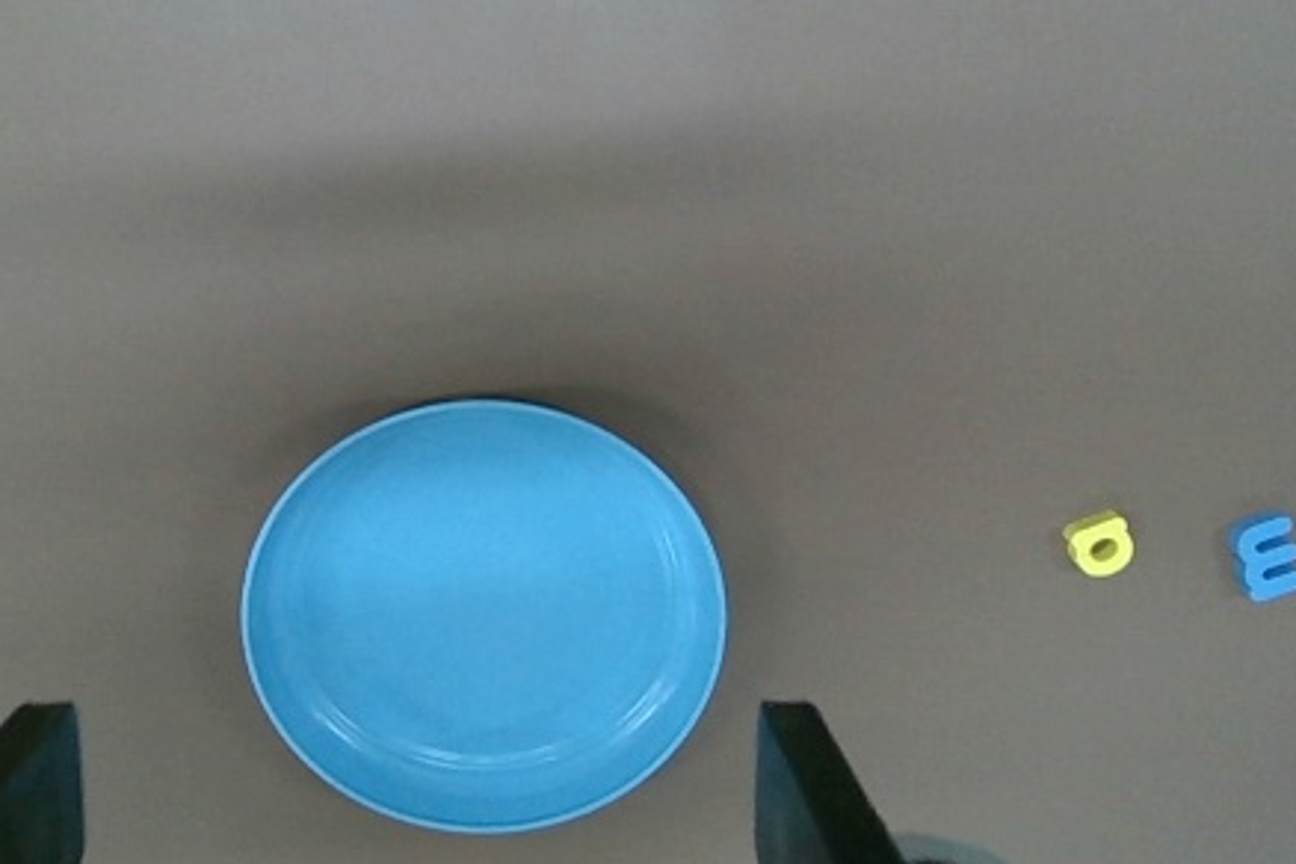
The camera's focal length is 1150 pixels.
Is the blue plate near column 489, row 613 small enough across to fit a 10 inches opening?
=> yes
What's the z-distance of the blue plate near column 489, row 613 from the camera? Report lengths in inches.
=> 19.2 inches
